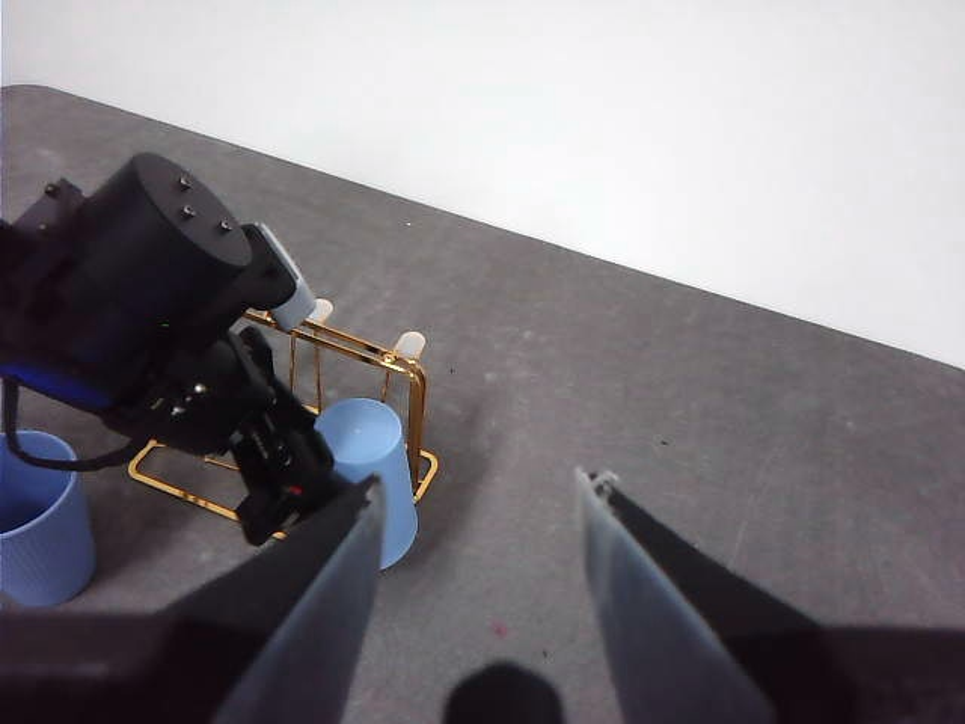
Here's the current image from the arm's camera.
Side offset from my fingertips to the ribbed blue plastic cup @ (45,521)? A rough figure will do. 27 centimetres left
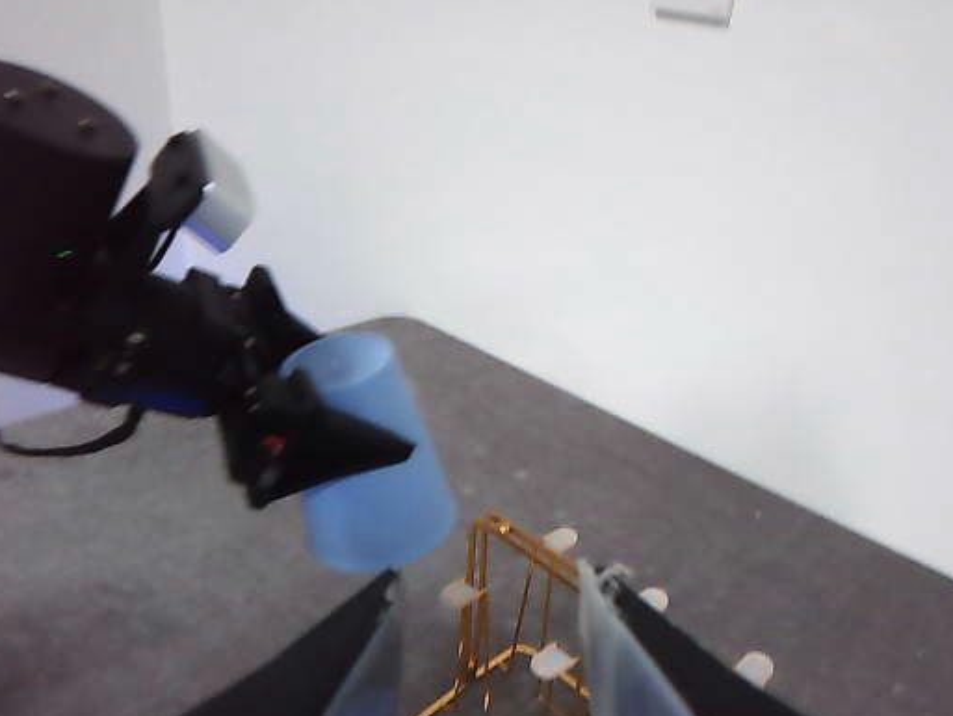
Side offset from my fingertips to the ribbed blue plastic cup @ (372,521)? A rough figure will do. 7 centimetres left
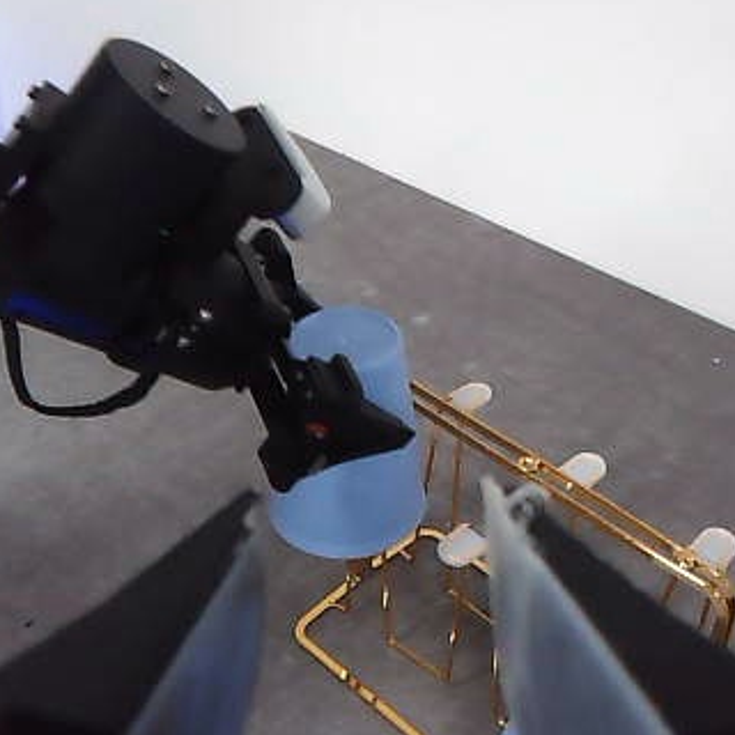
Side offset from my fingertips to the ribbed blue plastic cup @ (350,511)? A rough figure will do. 2 centimetres left
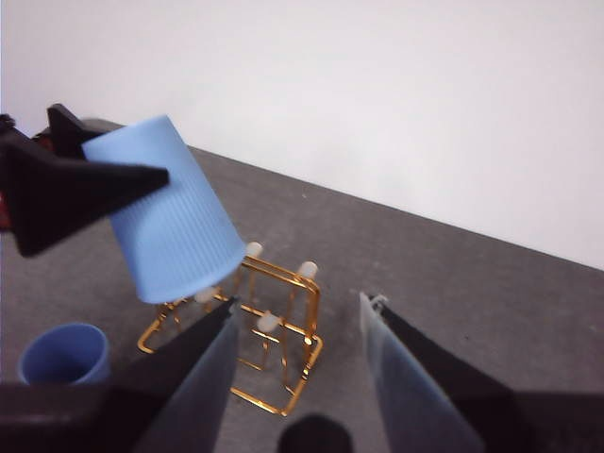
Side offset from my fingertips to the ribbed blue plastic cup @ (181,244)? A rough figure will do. 7 centimetres left
